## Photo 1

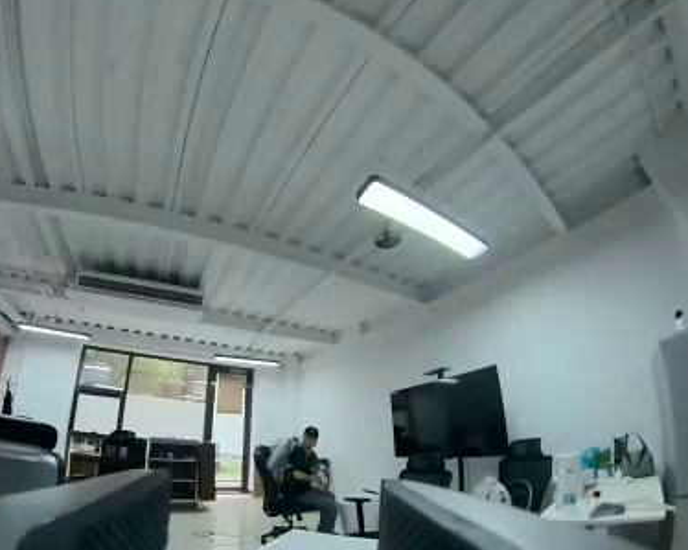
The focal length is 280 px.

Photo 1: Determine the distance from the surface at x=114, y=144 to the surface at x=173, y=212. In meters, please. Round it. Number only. 0.8
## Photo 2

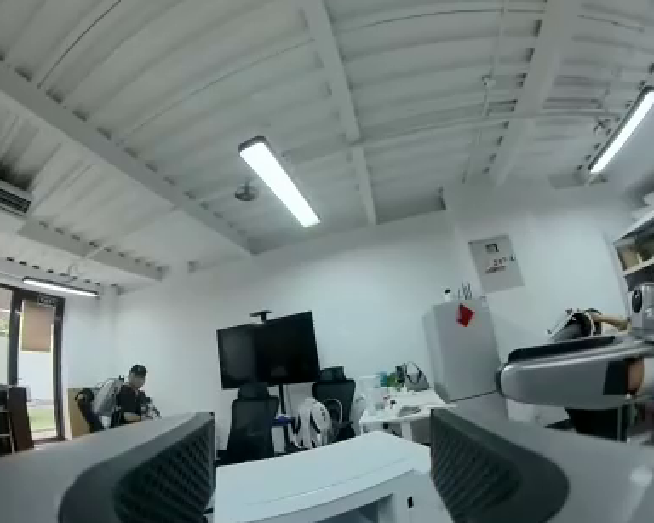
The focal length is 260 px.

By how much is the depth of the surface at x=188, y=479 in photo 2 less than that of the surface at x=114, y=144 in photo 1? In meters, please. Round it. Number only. 1.5
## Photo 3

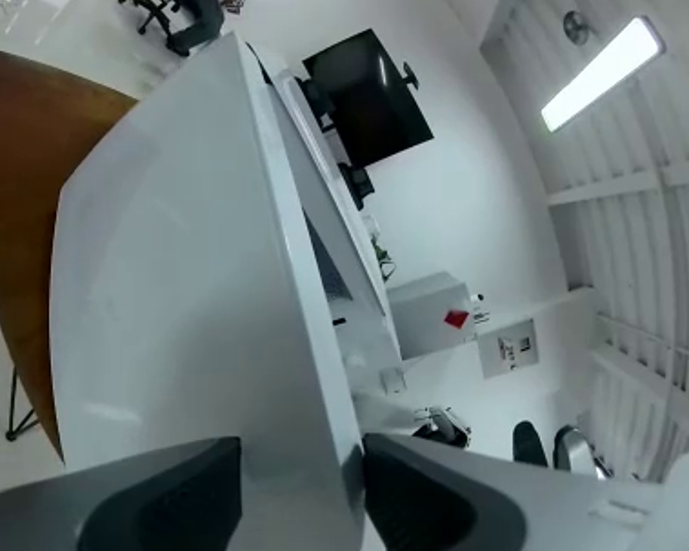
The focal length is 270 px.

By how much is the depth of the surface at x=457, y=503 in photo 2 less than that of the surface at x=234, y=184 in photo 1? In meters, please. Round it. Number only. 2.1
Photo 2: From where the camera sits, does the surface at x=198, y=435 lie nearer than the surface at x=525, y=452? no
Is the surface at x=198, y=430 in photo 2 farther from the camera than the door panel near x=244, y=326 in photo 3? no
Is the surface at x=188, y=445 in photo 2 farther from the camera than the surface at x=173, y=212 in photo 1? no
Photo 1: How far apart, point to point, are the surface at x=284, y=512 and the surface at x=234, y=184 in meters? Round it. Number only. 3.1
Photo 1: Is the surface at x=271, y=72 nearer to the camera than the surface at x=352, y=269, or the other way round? surface at x=271, y=72
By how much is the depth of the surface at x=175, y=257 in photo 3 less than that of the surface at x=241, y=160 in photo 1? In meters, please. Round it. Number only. 1.9
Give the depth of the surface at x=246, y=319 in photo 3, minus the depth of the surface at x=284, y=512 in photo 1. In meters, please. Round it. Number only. -2.0
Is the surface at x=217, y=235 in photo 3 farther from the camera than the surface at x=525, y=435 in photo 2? yes
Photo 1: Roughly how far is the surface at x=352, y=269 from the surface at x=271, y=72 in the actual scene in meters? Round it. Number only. 2.0
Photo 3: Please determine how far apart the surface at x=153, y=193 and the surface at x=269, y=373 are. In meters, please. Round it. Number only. 0.1
